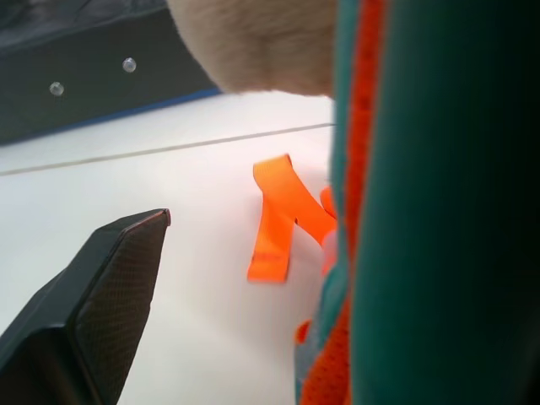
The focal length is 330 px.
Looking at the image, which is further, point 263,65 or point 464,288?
point 263,65

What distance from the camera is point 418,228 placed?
4.3 cm

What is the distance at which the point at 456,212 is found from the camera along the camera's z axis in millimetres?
40

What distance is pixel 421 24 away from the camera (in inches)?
1.72

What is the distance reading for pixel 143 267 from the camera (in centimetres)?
8.0

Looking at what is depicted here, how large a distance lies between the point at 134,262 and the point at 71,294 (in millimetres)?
16

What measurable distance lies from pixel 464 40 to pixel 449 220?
0.072ft

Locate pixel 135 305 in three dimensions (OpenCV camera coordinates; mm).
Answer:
(-29, 23, 74)

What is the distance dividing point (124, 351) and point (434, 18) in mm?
80

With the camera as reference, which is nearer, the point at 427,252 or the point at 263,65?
the point at 427,252

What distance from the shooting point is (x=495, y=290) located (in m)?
0.038

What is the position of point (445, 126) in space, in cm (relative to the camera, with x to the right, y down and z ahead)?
(2.2, -0.9, 4.0)

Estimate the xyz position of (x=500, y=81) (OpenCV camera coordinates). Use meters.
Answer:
(0.026, -0.014, 0.037)

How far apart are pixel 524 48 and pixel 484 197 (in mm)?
17

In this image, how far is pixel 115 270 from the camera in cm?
6.6

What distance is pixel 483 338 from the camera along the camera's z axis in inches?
1.55

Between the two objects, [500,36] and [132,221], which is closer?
[500,36]

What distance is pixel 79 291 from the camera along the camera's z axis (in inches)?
2.37

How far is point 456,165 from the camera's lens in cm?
4.0
